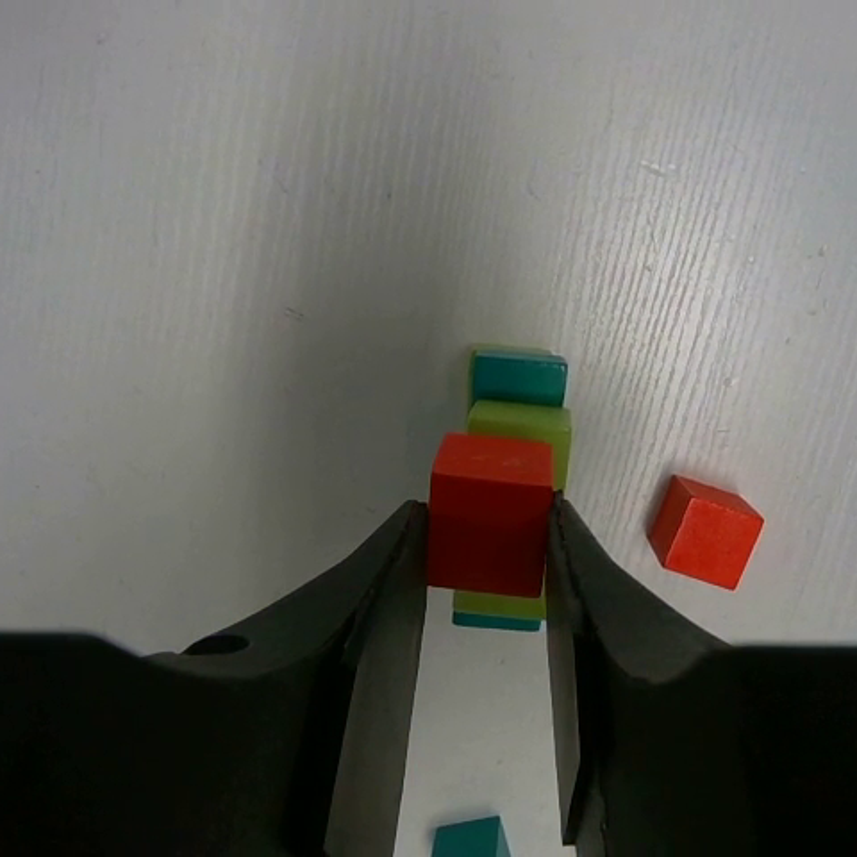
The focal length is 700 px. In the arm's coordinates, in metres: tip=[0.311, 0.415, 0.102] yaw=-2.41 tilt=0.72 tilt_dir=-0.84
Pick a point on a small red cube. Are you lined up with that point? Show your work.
Small red cube: at (491, 482)
Spot straight below the gripper: (488, 516)
Gap right in the picture ≈ 0.002 m
Gap up in the picture ≈ 0.009 m
Picture right, in the arm's axes = (cos(yaw), sin(yaw)) = (cos(-2.41), sin(-2.41)) = (-0.744, -0.668)
Picture up, in the arm's axes = (-sin(yaw), cos(yaw)) = (0.668, -0.744)
Move = gap right * picture right + gap up * picture up = 0.002 * (-0.744, -0.668) + 0.009 * (0.668, -0.744) = (0.005, -0.008) m
Target = tip + move = (0.311, 0.415) + (0.005, -0.008) = (0.316, 0.407) m
Length of the move = sqrt(0.005^2 + (-0.008)^2) = 0.009 m
Lined up (within 0.02 m)? 0.009 < 0.02, so yes
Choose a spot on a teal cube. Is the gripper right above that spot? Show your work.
Teal cube: at (504, 375)
Spot straight below the gripper: (488, 516)
Gap right in the picture ≈ 0.003 m
Gap up in the picture ≈ 0.027 m
Picture right, in the arm's axes = (cos(yaw), sin(yaw)) = (cos(-2.41), sin(-2.41)) = (-0.744, -0.668)
Picture up, in the arm's axes = (-sin(yaw), cos(yaw)) = (0.668, -0.744)
Move = gap right * picture right + gap up * picture up = 0.003 * (-0.744, -0.668) + 0.027 * (0.668, -0.744) = (0.016, -0.022) m
Target = tip + move = (0.311, 0.415) + (0.016, -0.022) = (0.327, 0.393) m
Length of the move = sqrt(0.016^2 + (-0.022)^2) = 0.027 m
Lined up (within 0.02 m)? 0.027 >= 0.02, so no
